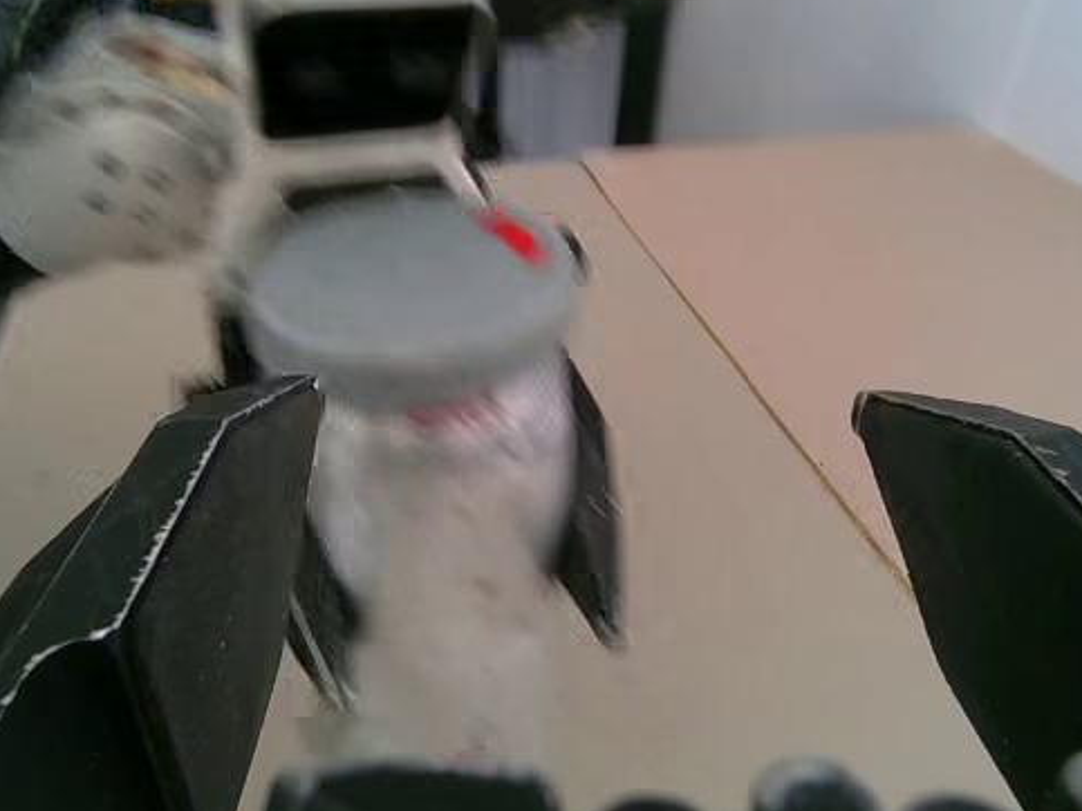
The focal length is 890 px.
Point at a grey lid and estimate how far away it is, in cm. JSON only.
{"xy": [390, 299], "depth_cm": 12.5}
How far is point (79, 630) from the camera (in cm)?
5.7
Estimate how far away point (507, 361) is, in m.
0.119
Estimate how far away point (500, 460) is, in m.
0.125
